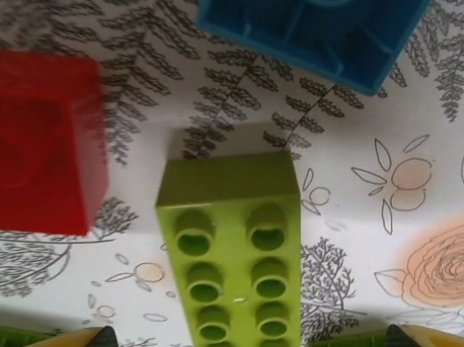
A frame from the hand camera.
- How far is the fingertip position from the lime green studded brick at pixel (229, 209)? In cm, please.
- Something like 3.4 cm.
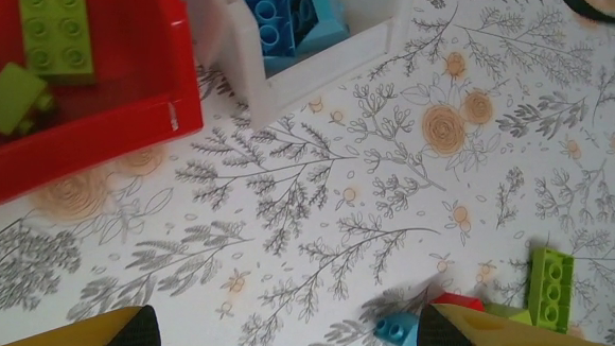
- How far is the fingertip position from the red open-topped plastic bin at pixel (141, 103)? In cm, please.
- Something like 14.8 cm.
